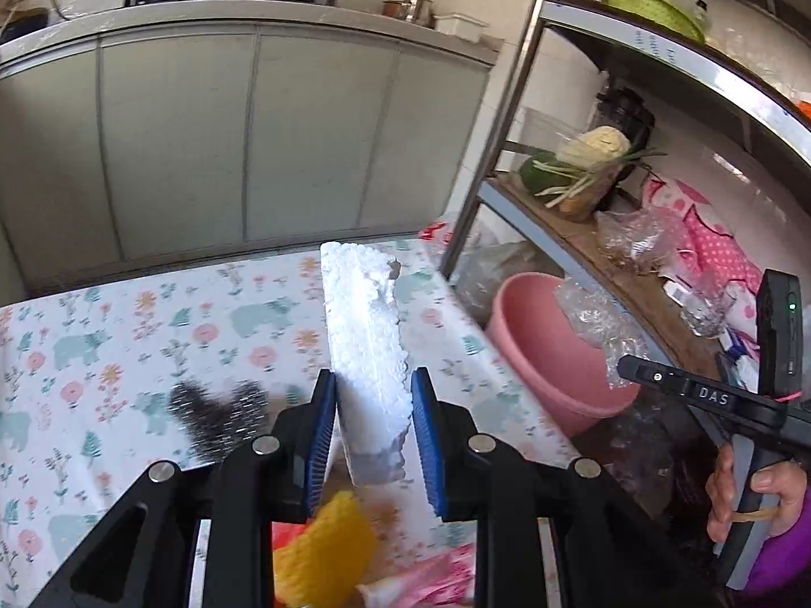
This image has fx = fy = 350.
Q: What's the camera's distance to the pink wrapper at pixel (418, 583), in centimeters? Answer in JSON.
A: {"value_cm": 14.7}
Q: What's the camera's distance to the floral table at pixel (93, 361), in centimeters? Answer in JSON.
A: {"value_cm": 22.9}
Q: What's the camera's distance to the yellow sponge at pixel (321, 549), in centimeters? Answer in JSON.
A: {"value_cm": 14.1}
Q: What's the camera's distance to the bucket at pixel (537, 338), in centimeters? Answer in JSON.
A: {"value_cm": 50.5}
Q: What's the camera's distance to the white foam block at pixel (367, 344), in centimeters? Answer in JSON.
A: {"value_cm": 13.4}
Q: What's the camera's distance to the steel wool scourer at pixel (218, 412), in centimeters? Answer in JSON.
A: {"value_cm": 20.4}
